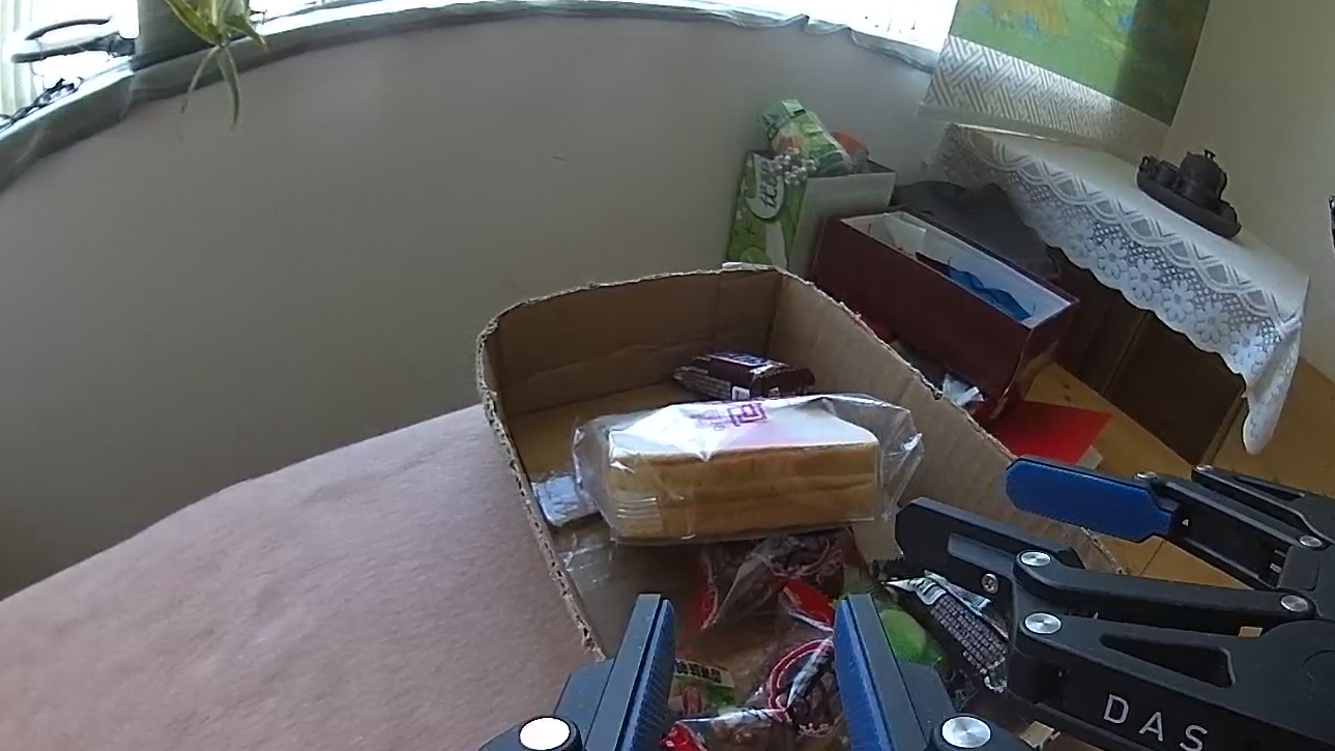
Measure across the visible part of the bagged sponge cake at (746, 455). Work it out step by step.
True size ≈ 4.6 cm
Edges: (744, 401), (751, 535)
Size in the image = √((751 − 744)² + (535 − 401)²) = 134 px
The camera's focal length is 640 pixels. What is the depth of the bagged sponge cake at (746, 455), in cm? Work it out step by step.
Depth = focal length × true size ÷ size in the image = 640 × 4.6 ÷ 134 = 22.0 cm
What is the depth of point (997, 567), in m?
0.139
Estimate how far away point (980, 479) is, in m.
0.257
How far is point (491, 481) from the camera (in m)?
0.276
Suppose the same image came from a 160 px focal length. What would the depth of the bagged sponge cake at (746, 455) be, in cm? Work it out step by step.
Depth = focal length × true size ÷ size in the image = 160 × 4.6 ÷ 134 = 5.5 cm
